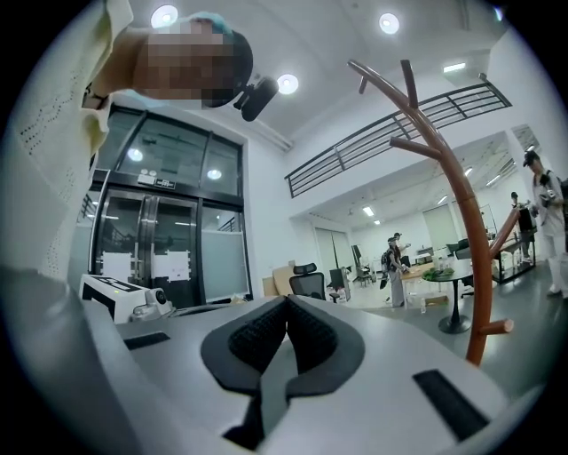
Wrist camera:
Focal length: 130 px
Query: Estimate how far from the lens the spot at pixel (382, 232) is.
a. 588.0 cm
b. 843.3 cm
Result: a. 588.0 cm
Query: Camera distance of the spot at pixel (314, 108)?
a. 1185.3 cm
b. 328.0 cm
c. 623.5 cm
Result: b. 328.0 cm
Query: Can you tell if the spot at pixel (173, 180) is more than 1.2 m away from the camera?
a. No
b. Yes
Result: b. Yes
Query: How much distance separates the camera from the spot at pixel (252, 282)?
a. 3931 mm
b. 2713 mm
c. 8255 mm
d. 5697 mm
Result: b. 2713 mm
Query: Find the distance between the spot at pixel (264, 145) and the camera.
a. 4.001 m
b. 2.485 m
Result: a. 4.001 m
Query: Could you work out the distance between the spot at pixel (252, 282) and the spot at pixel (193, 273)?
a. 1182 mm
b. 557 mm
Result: a. 1182 mm
